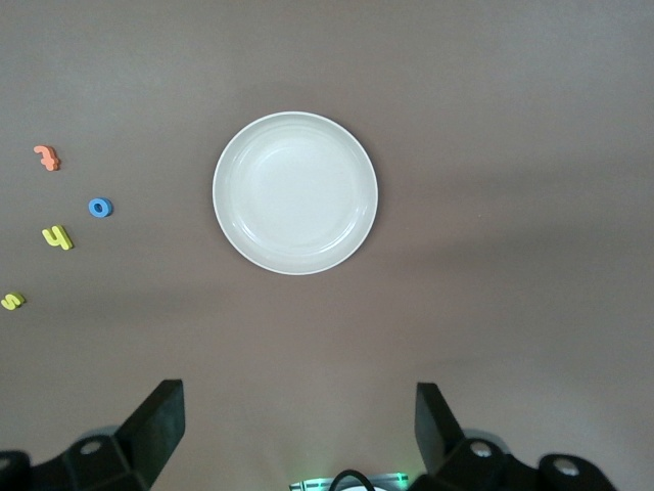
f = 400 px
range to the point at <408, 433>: 62.1 cm.
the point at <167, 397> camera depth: 13.4 cm.
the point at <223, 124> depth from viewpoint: 47.2 cm.
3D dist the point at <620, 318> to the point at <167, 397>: 62.5 cm.
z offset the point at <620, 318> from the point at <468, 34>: 11.2 cm.
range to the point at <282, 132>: 46.5 cm.
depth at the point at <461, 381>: 58.7 cm.
